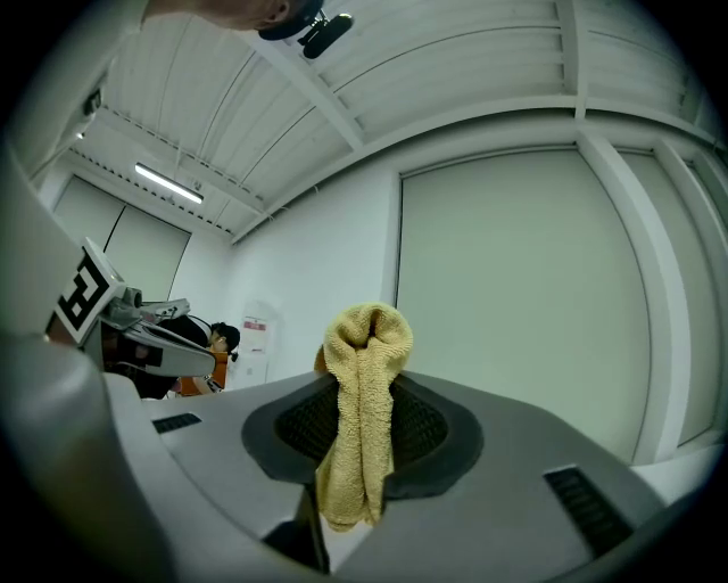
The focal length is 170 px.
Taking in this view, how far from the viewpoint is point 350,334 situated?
92 millimetres

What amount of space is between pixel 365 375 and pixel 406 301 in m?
1.008

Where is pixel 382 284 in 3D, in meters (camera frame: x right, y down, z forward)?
(0.104, -0.029, 1.007)

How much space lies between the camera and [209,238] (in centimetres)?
309.7

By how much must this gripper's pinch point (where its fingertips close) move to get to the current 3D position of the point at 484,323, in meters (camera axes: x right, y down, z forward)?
(0.623, 0.128, 0.673)

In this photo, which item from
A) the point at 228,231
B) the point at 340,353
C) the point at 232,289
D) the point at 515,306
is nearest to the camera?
the point at 340,353

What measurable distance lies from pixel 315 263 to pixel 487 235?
129.9cm

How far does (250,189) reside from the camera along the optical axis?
211.7cm

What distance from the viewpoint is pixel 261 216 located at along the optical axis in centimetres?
249.8

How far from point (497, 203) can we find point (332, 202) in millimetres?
1410

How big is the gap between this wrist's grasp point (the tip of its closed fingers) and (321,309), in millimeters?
1192

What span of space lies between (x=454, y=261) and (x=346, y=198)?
1105mm

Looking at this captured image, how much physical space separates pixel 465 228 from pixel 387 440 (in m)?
1.177

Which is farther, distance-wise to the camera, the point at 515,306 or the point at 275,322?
the point at 275,322

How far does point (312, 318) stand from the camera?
128.3 cm

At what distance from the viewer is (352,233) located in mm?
1288

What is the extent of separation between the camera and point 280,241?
6.663 feet

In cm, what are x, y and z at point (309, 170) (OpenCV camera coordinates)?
(-67.6, -145.8, 181.3)

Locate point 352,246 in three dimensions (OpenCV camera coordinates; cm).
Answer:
(-9.6, -31.5, 124.8)

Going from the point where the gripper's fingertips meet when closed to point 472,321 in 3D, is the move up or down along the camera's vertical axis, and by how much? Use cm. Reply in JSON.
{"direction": "down", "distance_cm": 12.0}

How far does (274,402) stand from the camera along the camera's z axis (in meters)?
0.060

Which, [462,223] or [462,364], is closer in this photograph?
[462,364]

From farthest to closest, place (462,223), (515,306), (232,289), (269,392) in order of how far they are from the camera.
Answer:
(232,289)
(462,223)
(515,306)
(269,392)

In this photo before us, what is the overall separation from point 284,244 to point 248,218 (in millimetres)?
1808

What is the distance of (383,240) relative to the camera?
42.85 inches

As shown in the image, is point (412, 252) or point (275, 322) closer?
point (412, 252)

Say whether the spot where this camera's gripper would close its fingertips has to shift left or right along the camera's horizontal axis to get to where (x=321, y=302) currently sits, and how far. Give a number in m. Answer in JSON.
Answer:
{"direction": "left", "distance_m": 0.322}
